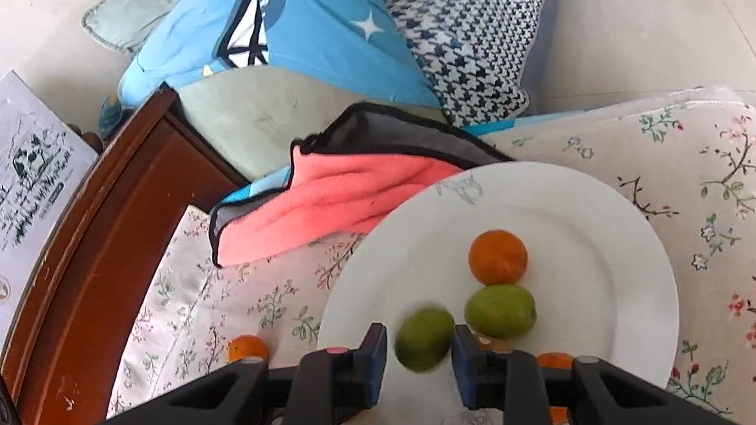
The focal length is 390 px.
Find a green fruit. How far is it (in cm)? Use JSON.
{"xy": [499, 311], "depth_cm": 17.9}
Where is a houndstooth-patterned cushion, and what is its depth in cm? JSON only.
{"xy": [473, 9], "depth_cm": 46.1}
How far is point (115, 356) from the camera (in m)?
0.351
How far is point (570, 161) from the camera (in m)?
0.243
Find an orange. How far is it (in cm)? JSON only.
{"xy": [497, 256], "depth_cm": 19.6}
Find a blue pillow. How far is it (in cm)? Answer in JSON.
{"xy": [294, 19], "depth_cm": 27.4}
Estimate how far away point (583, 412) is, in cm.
7.2
